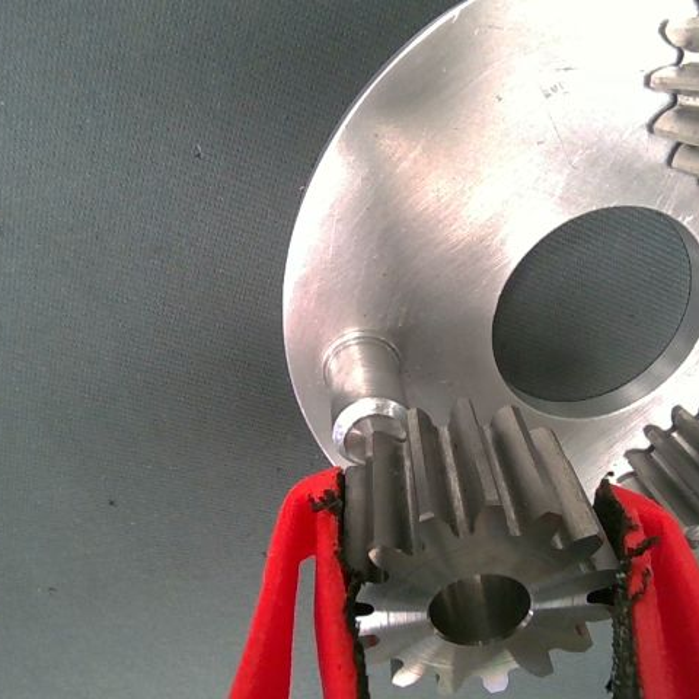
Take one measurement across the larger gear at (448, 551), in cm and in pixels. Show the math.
True size ~ 3.4 cm
Opposite edges: (354, 568), (599, 525)
Apparent size = sqrt((599 - 354)**2 + (568 - 525)**2) = 249 px
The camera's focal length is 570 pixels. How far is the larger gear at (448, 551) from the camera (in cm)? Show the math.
Depth = focal length * true size / apparent size = 570 * 3.4 / 249 = 7.8 cm
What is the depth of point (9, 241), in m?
0.108
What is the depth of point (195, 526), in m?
0.148
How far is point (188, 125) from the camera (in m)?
0.103
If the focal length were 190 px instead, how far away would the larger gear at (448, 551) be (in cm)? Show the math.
Depth = focal length * true size / apparent size = 190 * 3.4 / 249 = 2.6 cm
